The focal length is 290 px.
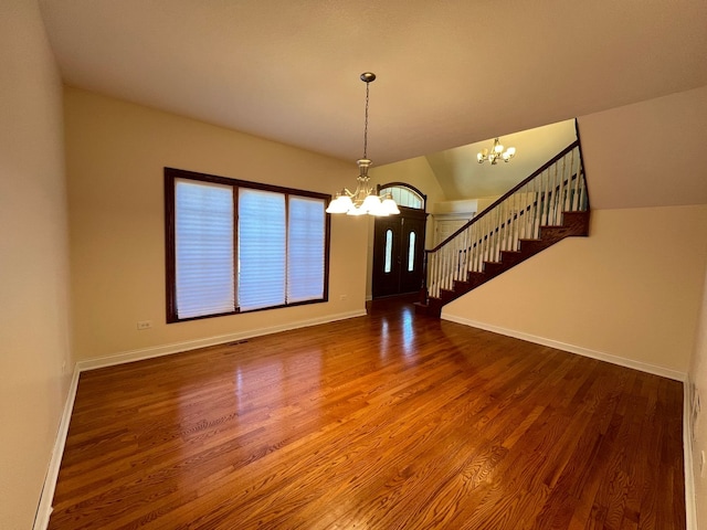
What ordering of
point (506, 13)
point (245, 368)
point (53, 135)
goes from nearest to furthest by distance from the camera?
point (506, 13) → point (53, 135) → point (245, 368)

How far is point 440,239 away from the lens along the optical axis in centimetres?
851

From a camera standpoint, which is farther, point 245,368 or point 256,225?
point 256,225

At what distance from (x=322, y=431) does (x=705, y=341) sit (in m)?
2.86

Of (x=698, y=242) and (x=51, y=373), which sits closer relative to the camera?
(x=51, y=373)

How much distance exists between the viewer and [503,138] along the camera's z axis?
20.9 ft

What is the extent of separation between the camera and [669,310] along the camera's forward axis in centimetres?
338

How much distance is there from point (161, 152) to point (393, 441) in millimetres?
3781

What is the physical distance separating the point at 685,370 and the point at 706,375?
226 centimetres

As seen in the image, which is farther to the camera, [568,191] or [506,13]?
[568,191]

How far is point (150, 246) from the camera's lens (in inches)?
131

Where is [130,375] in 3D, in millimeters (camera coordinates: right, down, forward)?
(-2276, 1135, 2941)

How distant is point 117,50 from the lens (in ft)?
7.18

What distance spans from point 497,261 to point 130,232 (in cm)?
520

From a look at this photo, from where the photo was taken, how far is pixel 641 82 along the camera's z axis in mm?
2312

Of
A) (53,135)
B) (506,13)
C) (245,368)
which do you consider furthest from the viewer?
(245,368)

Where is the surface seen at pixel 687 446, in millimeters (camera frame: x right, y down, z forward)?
(2428, 1320, 2090)

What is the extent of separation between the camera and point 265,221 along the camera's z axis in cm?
418

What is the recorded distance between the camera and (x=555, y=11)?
5.56 feet

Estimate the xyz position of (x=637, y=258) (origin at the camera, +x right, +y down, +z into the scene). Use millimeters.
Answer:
(3533, -75, 3572)

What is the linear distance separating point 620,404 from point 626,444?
2.37ft

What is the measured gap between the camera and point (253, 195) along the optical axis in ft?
13.2

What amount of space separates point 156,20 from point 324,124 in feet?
6.06
